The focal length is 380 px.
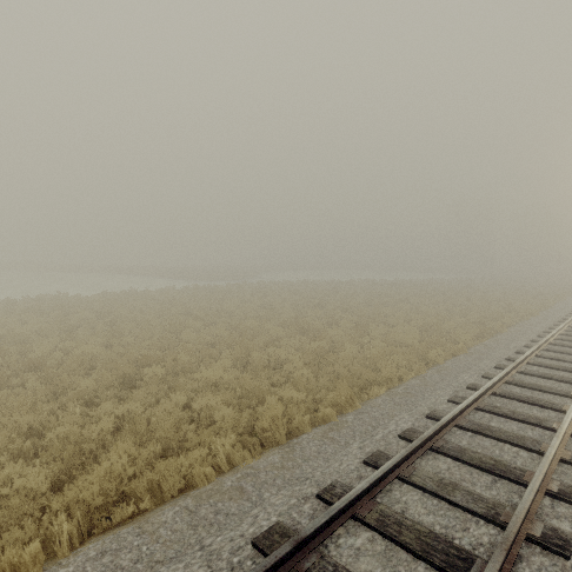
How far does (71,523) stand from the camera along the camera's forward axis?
194 inches

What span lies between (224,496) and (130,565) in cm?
136

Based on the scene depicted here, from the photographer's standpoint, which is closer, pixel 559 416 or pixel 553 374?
pixel 559 416

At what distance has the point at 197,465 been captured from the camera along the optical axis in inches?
240

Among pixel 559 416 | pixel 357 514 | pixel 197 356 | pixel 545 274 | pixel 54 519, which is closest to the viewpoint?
pixel 357 514

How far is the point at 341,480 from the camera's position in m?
5.20

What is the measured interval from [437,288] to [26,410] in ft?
105

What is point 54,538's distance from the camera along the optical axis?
4.77m

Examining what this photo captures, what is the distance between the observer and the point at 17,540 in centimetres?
467

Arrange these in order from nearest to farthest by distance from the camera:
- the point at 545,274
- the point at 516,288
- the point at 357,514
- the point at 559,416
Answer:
the point at 357,514
the point at 559,416
the point at 516,288
the point at 545,274

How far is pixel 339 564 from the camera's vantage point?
12.3 feet

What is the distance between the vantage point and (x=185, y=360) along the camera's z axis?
1126 cm

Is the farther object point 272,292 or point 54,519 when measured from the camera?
point 272,292

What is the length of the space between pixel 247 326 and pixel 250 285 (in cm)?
1735

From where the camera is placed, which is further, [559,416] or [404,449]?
[559,416]

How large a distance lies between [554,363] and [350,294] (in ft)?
58.3

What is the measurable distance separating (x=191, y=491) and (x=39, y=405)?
4.27 m

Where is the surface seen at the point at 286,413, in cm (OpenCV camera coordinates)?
(2, 268, 790)

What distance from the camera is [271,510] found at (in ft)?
15.2

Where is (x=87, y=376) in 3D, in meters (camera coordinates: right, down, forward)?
(-5.78, 2.64, 11.15)

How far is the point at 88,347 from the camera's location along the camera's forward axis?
12020mm

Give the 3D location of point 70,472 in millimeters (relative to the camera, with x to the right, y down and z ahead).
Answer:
(-3441, 2986, 6123)
